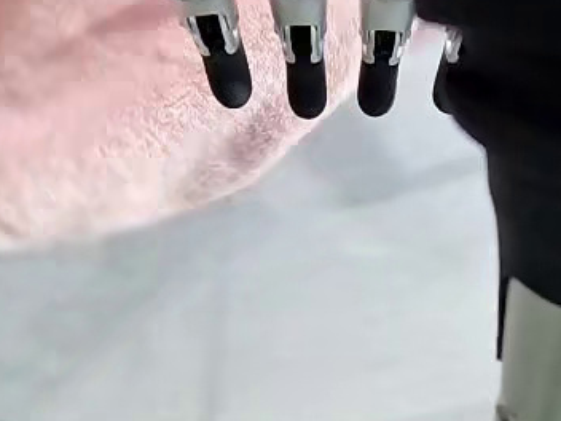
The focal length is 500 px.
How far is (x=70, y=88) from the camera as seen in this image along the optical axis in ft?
0.974

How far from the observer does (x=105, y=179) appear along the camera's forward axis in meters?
0.319

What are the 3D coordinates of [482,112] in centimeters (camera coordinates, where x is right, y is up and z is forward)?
(3.4, 1.7, 8.1)

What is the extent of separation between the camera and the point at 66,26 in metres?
0.270

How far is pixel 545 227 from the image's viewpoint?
84mm

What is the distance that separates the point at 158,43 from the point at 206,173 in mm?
80

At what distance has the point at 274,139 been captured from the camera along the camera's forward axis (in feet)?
1.010

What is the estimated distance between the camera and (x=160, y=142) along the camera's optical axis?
0.992 ft

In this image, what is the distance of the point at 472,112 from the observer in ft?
0.273

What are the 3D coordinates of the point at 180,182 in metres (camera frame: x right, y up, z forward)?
(-0.060, 0.017, 0.326)

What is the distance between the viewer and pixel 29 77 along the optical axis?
29.6cm

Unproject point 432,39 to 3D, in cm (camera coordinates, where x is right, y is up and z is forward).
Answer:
(10.2, 11.6, 32.5)

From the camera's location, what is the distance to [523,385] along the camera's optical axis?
0.115 metres
